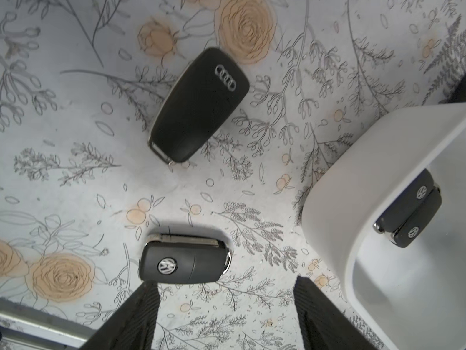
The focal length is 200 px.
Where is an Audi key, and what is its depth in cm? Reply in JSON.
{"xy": [200, 103], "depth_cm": 11.4}
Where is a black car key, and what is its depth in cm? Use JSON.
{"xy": [185, 262], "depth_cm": 14.6}
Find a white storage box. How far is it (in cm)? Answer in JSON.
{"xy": [334, 210], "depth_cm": 13.5}
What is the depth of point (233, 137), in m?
0.146
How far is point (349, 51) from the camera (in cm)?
15.1
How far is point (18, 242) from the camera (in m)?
0.127
